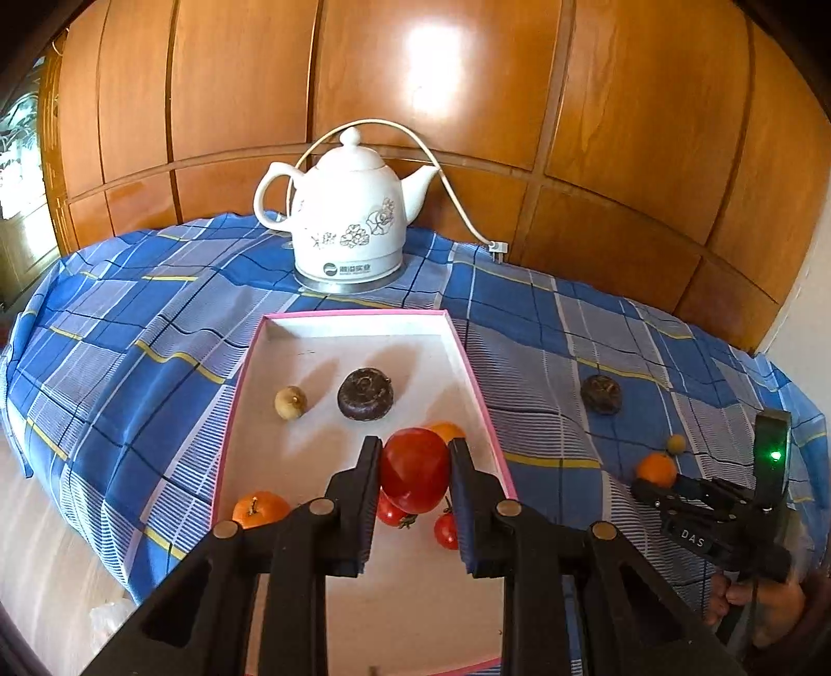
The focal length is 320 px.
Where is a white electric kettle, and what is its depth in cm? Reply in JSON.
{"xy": [348, 229], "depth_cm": 32.9}
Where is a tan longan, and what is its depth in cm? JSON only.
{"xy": [290, 402], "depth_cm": 22.7}
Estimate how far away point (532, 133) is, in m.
0.373
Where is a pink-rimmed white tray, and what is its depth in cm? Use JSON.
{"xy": [359, 324], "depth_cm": 31.4}
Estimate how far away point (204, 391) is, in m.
0.250
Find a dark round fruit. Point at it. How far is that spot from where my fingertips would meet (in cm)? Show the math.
Where the fingertips would meet: at (412, 445), depth ≈ 13.1 cm
Dark round fruit: at (364, 393), depth ≈ 24.0 cm
Ahead = object depth − fingertip depth = 24.0 − 13.1 = 10.9 cm
Right of the fingertips ≈ -3.6 cm
Down from the fingertips ≈ -1.1 cm
Distance = √(ahead² + right² + down²) = √(10.9² + (-3.6)² + (-1.1)²) = 11.5 cm
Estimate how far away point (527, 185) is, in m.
0.439
